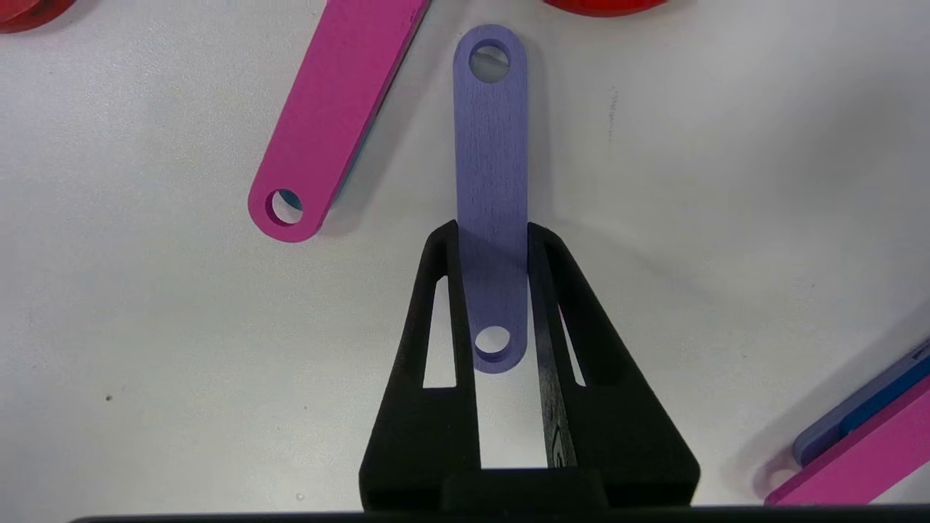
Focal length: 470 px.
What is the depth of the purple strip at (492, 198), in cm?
11.3
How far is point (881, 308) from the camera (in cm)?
13.4
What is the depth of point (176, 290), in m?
0.139
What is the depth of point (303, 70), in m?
0.112
